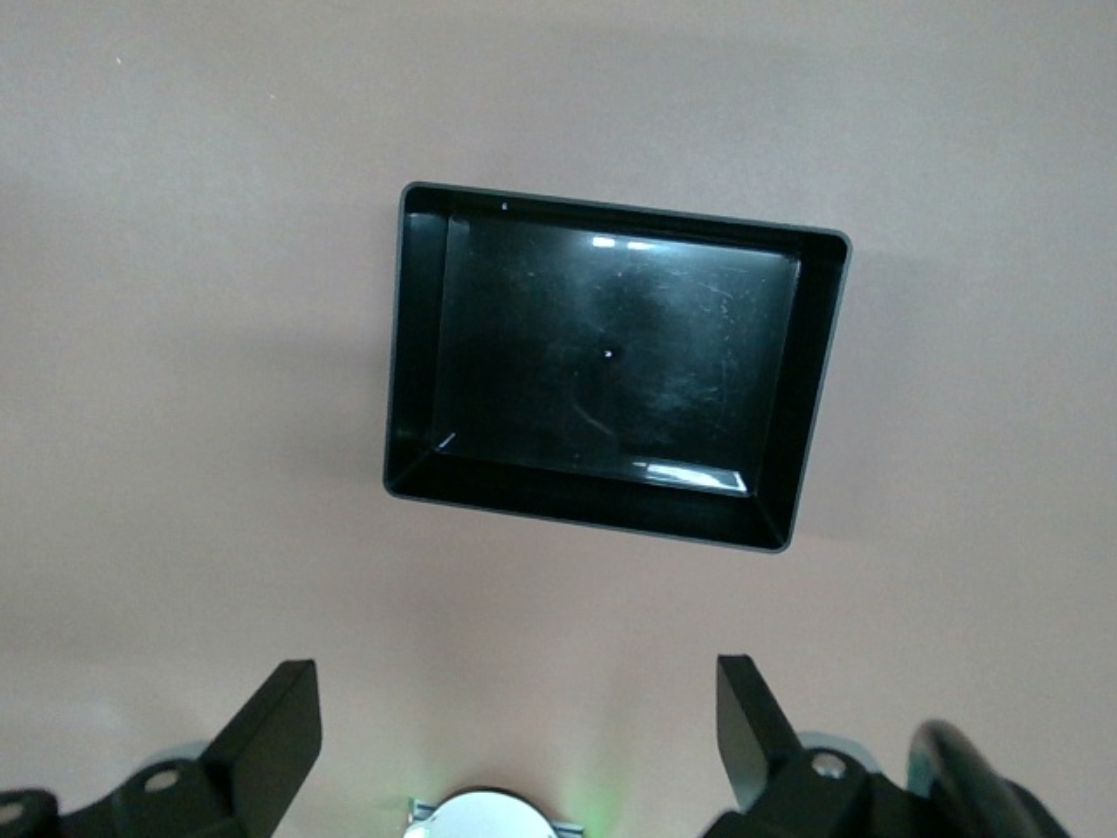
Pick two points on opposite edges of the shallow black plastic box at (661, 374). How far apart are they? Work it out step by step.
Real size ≈ 32.7 cm
Opposite edges: (395, 342), (819, 393)
Apparent size = sqrt((819 - 395)^2 + (393 - 342)^2) = 427 px
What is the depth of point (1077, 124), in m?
0.522
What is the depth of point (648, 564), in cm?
64.0
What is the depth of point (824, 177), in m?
0.549
